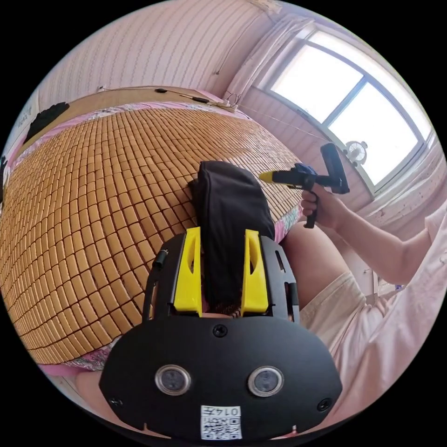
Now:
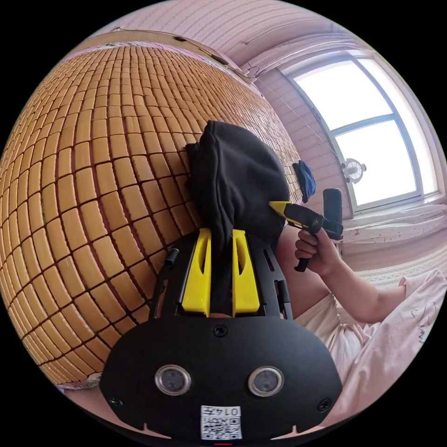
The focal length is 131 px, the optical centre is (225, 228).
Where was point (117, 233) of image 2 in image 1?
[151, 237]
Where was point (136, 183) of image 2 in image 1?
[160, 211]
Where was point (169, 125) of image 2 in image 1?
[173, 174]
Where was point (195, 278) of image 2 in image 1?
moved
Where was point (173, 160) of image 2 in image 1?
[179, 194]
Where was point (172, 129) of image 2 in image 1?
[175, 175]
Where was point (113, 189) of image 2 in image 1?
[147, 216]
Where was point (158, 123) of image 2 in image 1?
[166, 174]
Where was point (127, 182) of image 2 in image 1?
[155, 211]
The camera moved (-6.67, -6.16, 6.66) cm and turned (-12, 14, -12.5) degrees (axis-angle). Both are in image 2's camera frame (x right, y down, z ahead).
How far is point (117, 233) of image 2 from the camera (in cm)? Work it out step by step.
Same point in image 1: (151, 237)
Lens distortion: too large to triangulate
Depth by eye ≈ 10.1 cm
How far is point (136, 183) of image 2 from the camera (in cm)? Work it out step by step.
Same point in image 1: (160, 211)
Lens distortion: too large to triangulate
Depth by eye ≈ 12.0 cm
